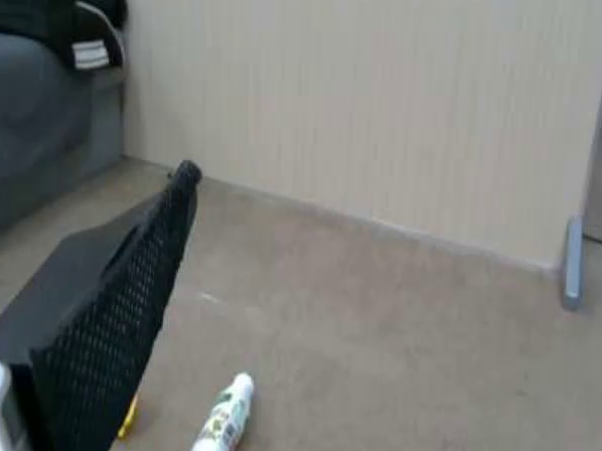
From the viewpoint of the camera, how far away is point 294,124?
4.064ft

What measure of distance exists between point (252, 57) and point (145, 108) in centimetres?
33.7

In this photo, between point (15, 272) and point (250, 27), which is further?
point (250, 27)

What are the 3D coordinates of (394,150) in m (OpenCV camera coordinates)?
(0.223, -0.134, 1.162)

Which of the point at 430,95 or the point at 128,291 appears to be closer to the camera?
the point at 128,291

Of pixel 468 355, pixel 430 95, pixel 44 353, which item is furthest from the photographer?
pixel 430 95

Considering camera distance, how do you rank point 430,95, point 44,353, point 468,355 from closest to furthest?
point 44,353 < point 468,355 < point 430,95

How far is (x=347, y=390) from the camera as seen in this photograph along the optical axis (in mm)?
778

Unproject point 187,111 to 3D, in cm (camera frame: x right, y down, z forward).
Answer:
(-29.4, -22.5, 133.8)

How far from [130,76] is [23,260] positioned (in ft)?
1.605

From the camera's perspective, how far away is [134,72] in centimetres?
136.8

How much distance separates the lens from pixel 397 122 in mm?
1143

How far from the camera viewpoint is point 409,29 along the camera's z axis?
1.080 metres

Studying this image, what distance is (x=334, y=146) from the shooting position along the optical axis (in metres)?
1.215

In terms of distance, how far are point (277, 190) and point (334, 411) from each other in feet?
2.078

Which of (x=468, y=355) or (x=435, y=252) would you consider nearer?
(x=468, y=355)

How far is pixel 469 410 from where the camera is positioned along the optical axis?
2.466 feet

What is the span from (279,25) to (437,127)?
0.421 metres

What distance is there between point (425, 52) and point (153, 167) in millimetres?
779

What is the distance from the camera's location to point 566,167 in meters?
1.027

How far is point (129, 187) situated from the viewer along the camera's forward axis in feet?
4.322

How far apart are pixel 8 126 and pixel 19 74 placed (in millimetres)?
81

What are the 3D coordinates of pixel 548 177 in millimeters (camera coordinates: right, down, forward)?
(558, -80, 1047)
